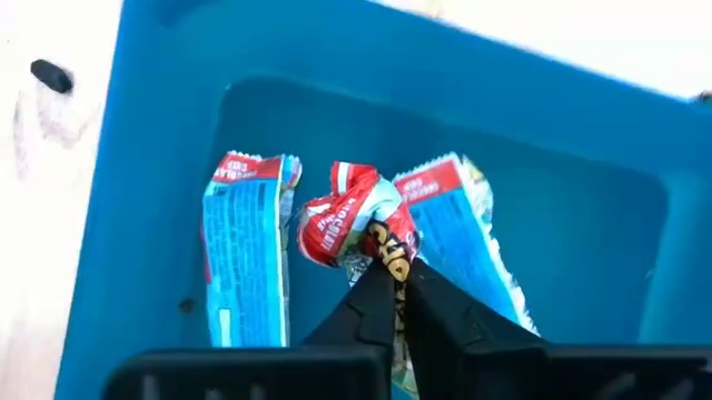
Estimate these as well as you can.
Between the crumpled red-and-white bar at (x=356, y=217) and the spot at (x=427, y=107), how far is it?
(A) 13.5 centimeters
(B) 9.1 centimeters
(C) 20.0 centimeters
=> B
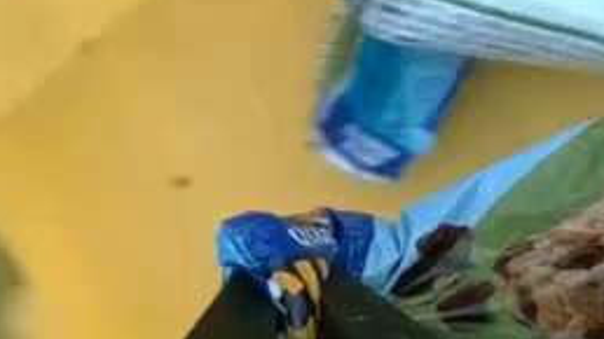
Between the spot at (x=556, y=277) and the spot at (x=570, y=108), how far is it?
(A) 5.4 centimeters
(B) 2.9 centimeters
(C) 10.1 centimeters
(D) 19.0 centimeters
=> C
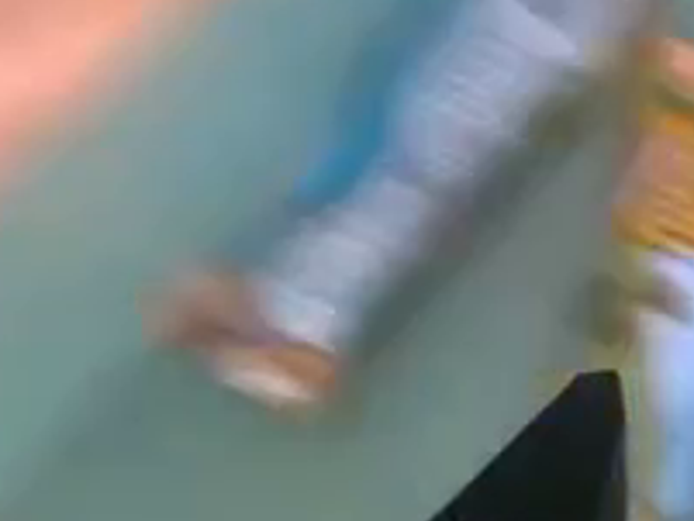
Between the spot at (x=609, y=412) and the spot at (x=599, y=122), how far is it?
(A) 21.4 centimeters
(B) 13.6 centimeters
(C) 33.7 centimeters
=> B
